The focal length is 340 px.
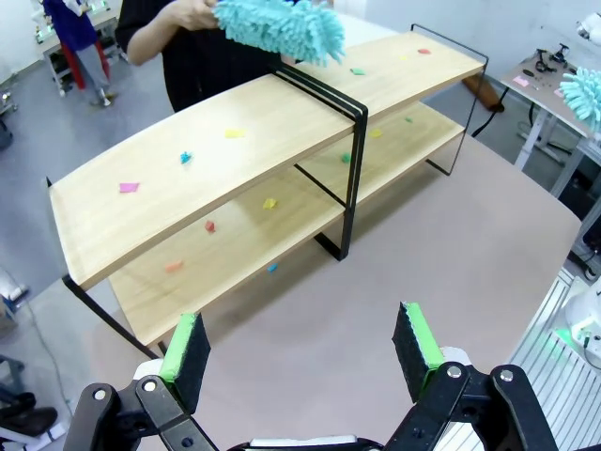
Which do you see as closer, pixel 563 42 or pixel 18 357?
pixel 18 357

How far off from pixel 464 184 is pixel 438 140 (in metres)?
0.201

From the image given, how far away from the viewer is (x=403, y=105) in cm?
48.5

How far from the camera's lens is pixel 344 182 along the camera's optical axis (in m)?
0.624

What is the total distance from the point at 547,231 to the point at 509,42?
110.31 inches

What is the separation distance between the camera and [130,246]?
325mm

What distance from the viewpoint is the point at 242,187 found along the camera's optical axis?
0.376 metres

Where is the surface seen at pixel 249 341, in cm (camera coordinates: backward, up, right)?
(-60.5, -20.6, -9.4)

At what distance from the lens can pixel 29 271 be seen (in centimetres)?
153.2

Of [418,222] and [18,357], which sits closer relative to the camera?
[418,222]

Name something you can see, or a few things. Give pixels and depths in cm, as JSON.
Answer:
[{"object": "shelves", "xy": [236, 151], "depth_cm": 40.6}]

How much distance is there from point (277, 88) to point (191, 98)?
39.3cm

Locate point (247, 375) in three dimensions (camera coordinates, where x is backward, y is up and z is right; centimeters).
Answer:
(-56.5, -25.8, -9.4)

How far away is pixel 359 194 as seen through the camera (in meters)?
0.609

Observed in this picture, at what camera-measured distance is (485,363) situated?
1.821 ft

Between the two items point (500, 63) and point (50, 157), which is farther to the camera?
point (500, 63)

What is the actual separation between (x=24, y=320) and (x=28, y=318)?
3.1 centimetres

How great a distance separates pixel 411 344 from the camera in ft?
0.379
